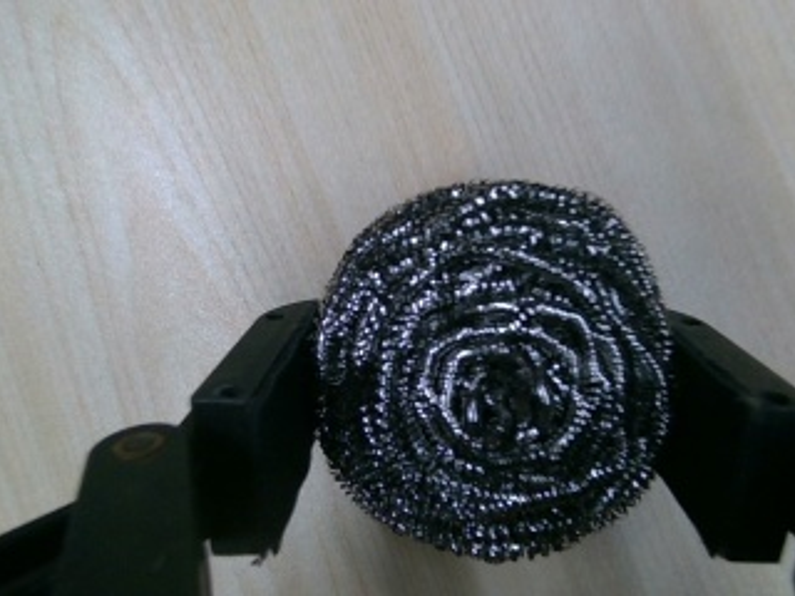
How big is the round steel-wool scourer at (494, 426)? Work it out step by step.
Actual span ≈ 5.1 cm
Edge pixels: (494, 182), (494, 559)
Span in the image = 559 − 182 = 377 px
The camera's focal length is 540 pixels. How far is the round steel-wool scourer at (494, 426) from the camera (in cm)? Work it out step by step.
Distance = focal length × actual span / span in the image = 540 × 5.1 / 377 = 7.3 cm
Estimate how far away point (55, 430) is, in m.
0.11
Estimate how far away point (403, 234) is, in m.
0.07
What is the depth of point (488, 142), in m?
0.11
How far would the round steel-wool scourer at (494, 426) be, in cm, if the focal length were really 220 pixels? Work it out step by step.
Distance = focal length × actual span / span in the image = 220 × 5.1 / 377 = 3.0 cm
